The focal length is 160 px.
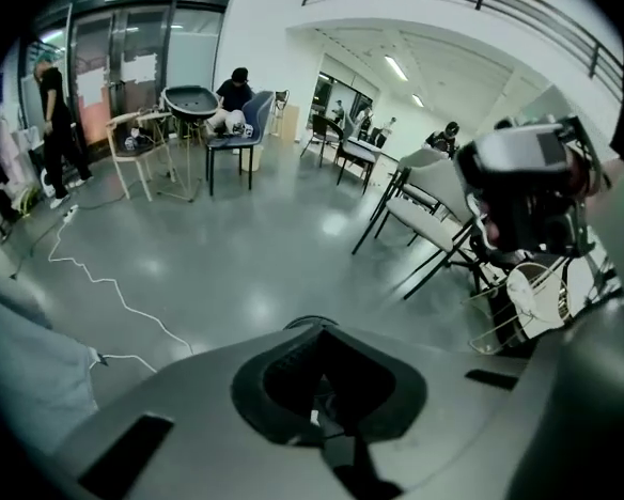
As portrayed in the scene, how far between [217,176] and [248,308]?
4.598 feet

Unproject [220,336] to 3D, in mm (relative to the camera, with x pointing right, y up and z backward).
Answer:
(-405, -380, -621)

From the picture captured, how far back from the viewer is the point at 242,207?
47.37 inches

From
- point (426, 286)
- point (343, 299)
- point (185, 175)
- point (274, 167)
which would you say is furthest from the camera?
point (274, 167)

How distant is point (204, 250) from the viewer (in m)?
0.880

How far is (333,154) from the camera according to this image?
9.783 ft

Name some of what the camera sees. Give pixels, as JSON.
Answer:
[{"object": "bin", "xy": [302, 321]}]

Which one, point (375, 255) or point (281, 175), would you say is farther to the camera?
point (281, 175)

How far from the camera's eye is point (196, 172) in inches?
56.12

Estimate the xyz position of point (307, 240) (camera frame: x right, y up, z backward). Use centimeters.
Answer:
(-3.4, 6.3, -112.7)

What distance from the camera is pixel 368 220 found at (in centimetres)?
150.3

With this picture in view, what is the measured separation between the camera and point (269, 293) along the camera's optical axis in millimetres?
814

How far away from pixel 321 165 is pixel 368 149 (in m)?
0.740

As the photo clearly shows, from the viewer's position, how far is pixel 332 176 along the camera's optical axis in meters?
2.061

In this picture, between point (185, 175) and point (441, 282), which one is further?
point (185, 175)

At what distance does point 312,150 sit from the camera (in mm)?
2841

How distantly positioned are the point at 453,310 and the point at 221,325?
1.562 m

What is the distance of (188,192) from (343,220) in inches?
54.72
